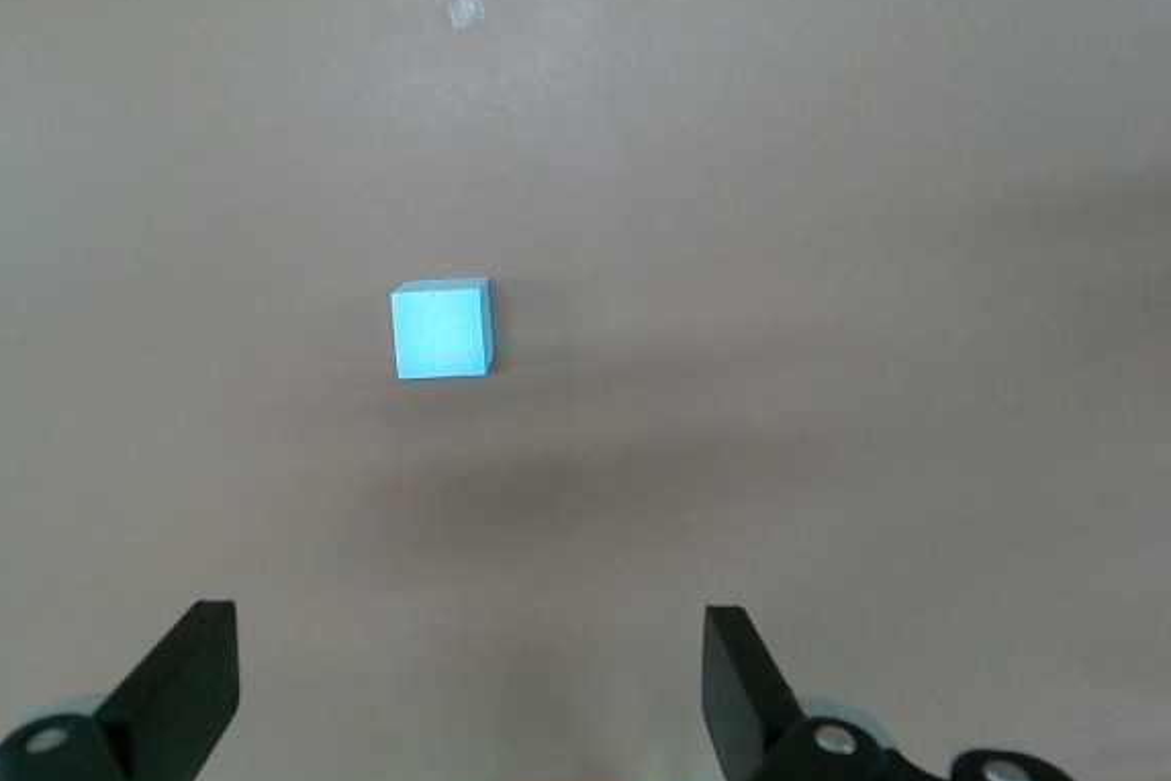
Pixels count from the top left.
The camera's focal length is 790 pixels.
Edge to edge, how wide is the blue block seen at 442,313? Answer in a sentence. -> The blue block seen at 442,313 measures 6.8 centimeters across.
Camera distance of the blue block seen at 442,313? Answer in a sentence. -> The range from the camera to the blue block seen at 442,313 is 54.4 centimeters.
